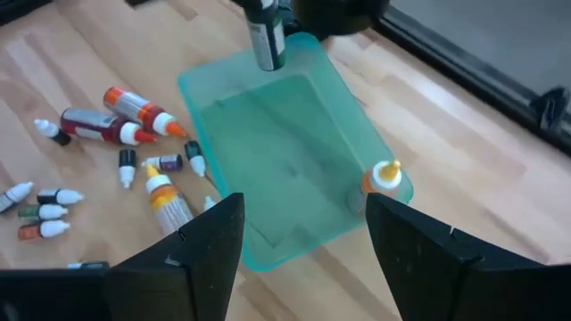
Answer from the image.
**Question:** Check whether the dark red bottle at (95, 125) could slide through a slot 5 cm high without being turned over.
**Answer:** yep

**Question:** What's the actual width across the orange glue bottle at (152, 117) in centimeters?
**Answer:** 3.1

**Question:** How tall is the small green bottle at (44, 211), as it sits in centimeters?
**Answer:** 1.8

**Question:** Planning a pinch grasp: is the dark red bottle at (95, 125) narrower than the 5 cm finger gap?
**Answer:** yep

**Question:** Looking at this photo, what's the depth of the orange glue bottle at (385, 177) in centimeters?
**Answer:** 26.4

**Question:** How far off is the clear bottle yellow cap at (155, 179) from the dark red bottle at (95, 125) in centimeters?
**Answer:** 11.2

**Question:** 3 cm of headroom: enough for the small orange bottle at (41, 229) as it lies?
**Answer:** yep

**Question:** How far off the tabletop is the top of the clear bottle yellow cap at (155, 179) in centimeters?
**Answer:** 3.0

